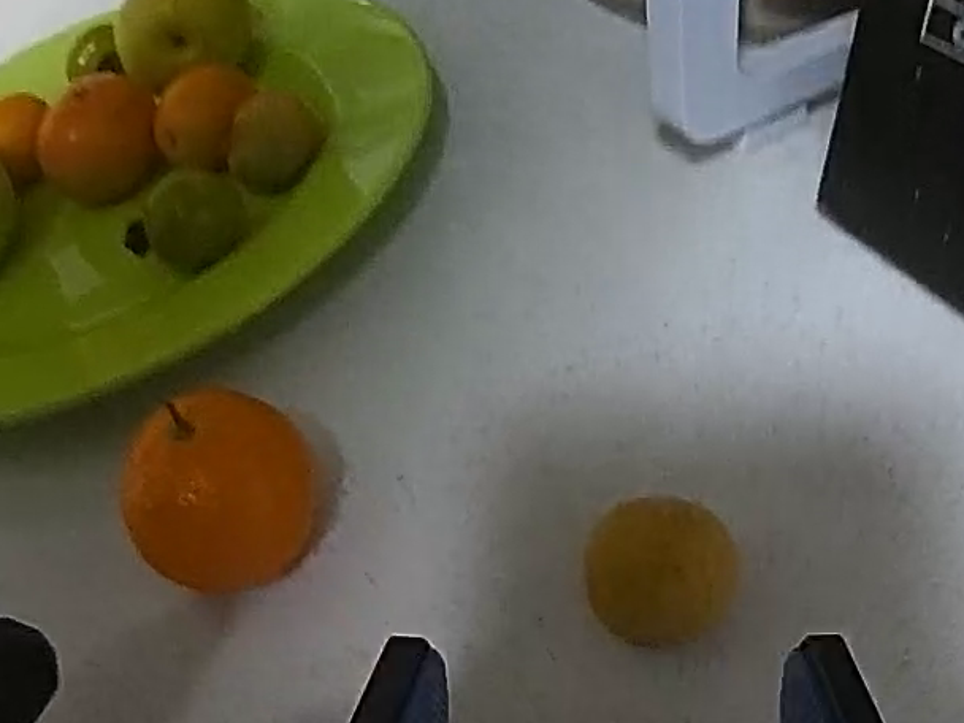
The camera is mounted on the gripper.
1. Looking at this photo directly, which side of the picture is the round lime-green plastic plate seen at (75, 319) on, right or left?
left
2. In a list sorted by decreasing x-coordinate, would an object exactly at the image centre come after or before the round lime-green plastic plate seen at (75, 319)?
before
